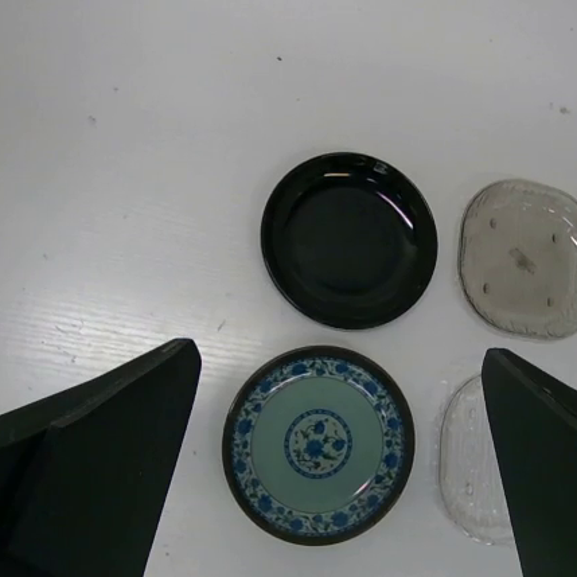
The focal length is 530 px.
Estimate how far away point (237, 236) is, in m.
0.432
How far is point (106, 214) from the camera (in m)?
0.410
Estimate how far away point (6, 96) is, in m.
0.406
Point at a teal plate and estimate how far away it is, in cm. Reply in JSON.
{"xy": [319, 439], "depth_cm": 41.9}
